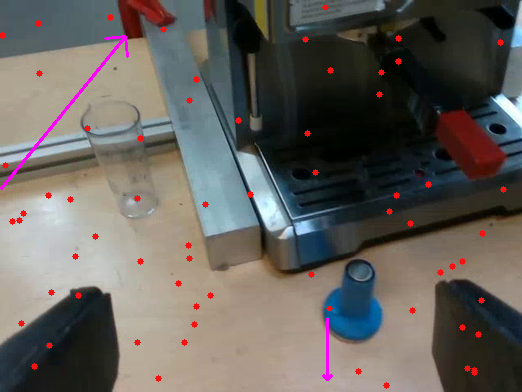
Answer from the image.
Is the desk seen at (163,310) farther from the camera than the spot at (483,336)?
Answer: yes
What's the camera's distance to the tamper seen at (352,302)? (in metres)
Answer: 0.406 meters
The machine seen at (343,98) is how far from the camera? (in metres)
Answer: 0.504 meters
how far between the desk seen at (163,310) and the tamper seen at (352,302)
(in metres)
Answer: 0.169 meters
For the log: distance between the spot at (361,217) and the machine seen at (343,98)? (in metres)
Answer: 0.131 meters
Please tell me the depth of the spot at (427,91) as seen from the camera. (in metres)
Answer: 0.332 meters
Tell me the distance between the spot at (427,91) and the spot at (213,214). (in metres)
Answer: 0.217 meters
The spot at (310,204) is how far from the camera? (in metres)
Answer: 0.455 meters
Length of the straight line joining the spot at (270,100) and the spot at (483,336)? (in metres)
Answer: 0.410 meters
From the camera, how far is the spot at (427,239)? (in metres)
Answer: 0.500 meters
